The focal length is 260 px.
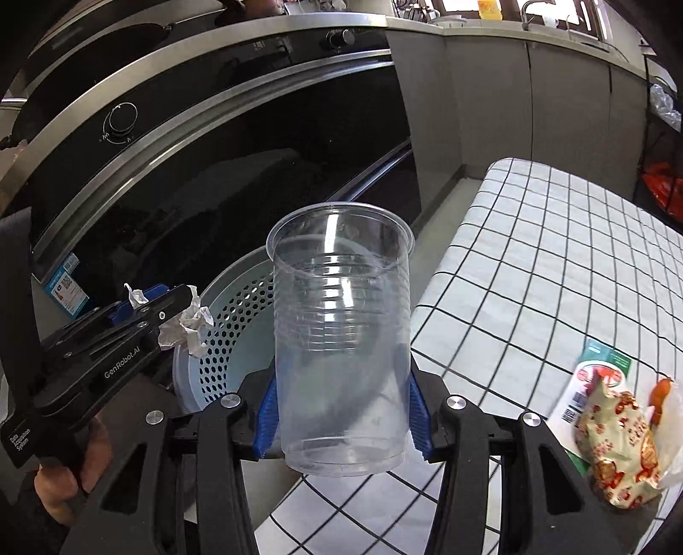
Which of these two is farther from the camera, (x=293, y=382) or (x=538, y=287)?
(x=538, y=287)

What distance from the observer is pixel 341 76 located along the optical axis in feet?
1.385

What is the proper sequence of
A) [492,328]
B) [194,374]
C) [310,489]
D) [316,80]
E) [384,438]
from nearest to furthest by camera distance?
[384,438] < [310,489] < [492,328] < [194,374] < [316,80]

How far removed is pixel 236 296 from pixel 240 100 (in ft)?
1.036

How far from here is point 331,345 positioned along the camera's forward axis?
8.8 cm

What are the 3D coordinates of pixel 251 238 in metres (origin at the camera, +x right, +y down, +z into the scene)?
(-0.161, -0.093, 0.436)

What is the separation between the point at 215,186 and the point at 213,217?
48mm

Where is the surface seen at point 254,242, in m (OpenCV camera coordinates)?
(-0.157, -0.087, 0.443)

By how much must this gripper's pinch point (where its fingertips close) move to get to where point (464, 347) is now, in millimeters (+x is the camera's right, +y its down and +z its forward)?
(102, 11, 75)

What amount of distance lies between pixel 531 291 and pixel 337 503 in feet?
0.846

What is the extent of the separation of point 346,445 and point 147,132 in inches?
16.13

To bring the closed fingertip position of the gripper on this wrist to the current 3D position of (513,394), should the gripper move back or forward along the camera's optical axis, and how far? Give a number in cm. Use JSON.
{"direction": "forward", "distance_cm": 3.6}

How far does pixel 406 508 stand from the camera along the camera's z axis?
134mm

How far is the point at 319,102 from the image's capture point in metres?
0.418

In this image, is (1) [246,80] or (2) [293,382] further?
(1) [246,80]

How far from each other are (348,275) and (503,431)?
77mm

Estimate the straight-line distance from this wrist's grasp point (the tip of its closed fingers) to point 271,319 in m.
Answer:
0.299

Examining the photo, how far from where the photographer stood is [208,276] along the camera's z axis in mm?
395

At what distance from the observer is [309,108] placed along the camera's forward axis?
409 mm

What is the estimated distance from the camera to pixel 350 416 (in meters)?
0.082

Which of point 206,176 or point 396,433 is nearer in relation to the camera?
point 396,433

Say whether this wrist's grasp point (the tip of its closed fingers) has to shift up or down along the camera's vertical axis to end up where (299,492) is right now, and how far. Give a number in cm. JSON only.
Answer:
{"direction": "down", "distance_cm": 12.0}

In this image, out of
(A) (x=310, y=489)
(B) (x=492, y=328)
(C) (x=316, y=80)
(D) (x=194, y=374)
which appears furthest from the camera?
(C) (x=316, y=80)

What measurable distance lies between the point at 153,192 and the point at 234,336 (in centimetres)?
24.4

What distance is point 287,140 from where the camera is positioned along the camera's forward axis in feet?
1.335

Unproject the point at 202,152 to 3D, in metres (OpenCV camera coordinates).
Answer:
(-0.207, -0.205, 0.306)

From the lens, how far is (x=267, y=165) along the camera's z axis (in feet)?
1.315
